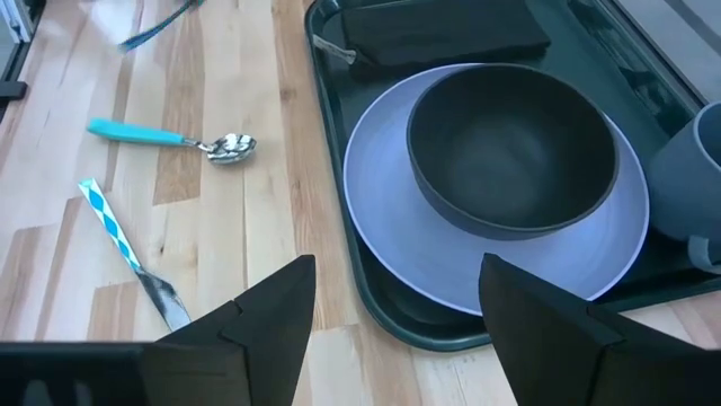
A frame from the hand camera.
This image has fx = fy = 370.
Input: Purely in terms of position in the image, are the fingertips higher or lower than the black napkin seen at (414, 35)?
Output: lower
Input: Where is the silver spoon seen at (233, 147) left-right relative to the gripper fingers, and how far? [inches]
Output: left: 5.5 in
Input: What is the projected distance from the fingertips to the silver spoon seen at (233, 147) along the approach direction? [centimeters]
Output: roughly 26.5 cm
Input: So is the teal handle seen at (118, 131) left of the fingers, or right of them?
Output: left
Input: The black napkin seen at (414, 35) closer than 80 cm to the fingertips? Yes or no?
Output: yes
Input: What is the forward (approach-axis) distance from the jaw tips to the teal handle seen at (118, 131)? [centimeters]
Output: roughly 28.7 cm
